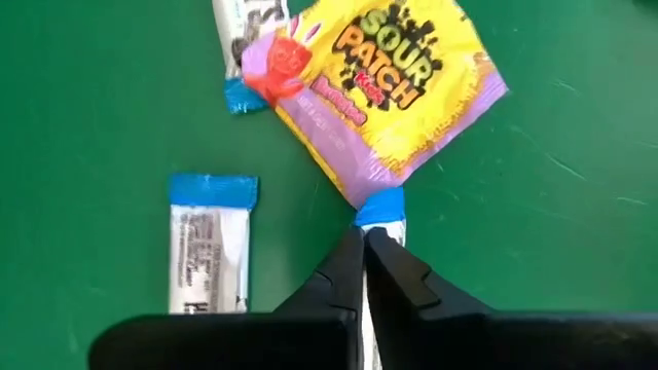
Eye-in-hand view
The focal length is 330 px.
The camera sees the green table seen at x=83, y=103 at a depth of 12.9 centimetres.
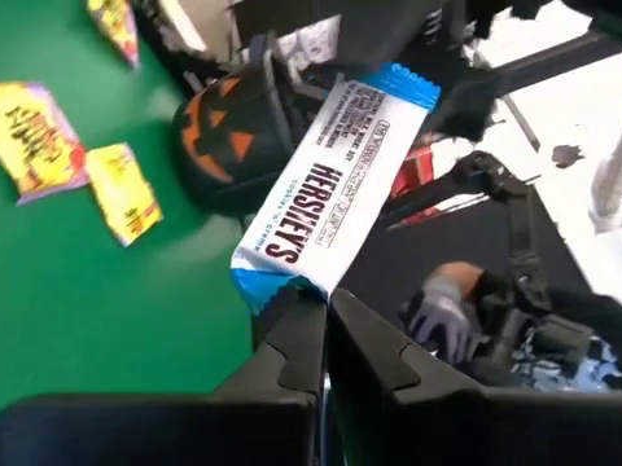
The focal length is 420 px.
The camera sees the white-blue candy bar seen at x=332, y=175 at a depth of 11.7 centimetres.
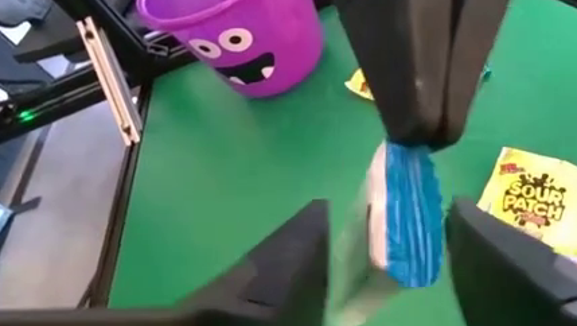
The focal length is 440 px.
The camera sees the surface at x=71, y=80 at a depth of 63.5 centimetres.
